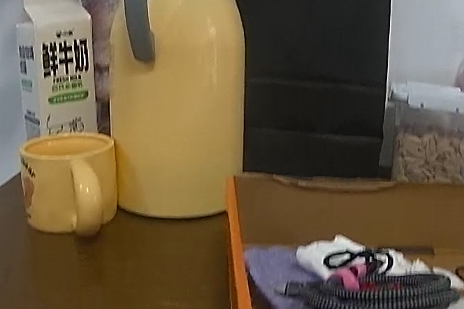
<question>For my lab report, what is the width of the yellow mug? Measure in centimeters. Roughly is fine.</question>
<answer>The physical width of the yellow mug comes out to 9 cm.</answer>
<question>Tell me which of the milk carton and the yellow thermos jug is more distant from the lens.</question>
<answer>For the milk carton versus the yellow thermos jug, the deeper object is the milk carton.</answer>
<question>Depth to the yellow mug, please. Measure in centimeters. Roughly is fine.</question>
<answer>The range from the camera to the yellow mug is 47 cm.</answer>
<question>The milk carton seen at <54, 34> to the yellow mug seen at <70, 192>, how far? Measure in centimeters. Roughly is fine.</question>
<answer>The direct distance between the milk carton seen at <54, 34> and the yellow mug seen at <70, 192> works out to 21 cm.</answer>
